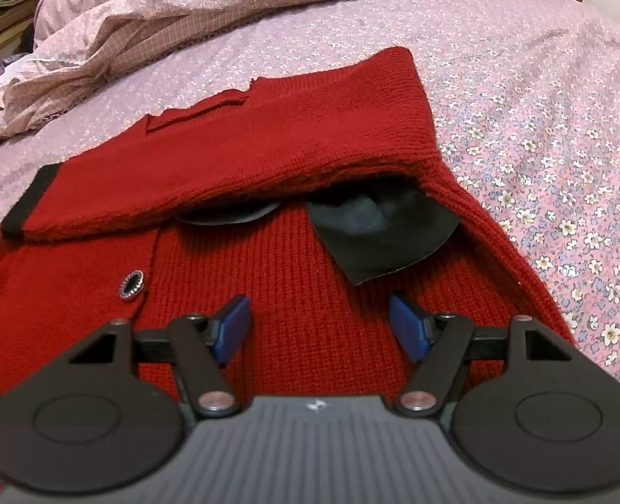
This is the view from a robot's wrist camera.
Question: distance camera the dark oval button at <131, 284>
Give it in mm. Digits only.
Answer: 190

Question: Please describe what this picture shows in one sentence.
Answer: A two-fingered gripper with blue pads is in front of a partly folded red knitted garment with dark trim, lying on a patterned pink bed cover.

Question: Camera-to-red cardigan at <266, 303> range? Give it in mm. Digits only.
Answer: 169

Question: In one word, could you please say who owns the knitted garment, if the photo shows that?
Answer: Unknown

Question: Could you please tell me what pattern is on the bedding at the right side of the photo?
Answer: Small flowers

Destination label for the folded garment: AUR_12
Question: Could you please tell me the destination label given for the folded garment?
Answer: The destination label is AUR_12.

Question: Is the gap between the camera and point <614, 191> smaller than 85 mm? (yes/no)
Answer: no

